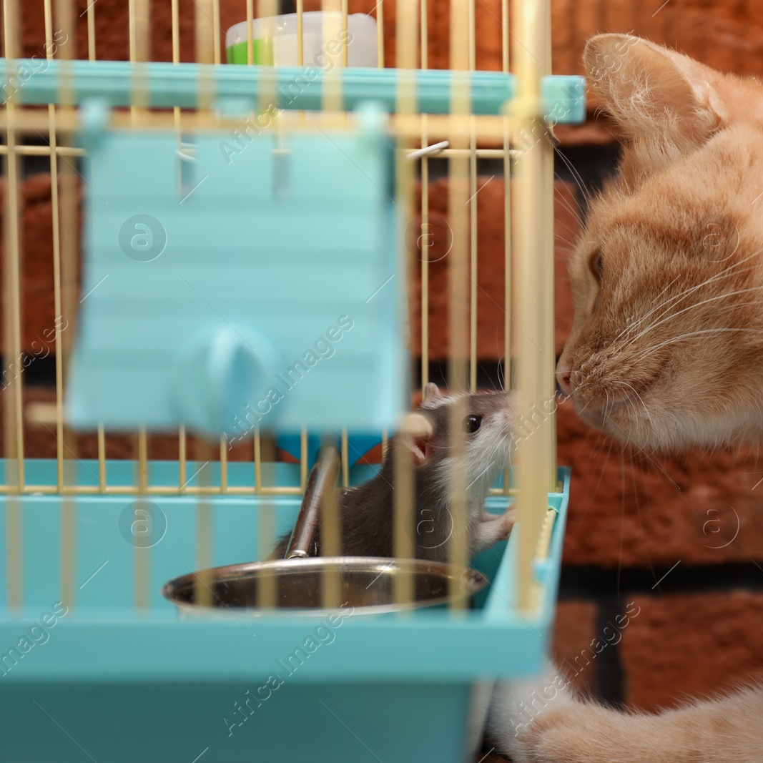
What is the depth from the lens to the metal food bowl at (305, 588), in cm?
84.7
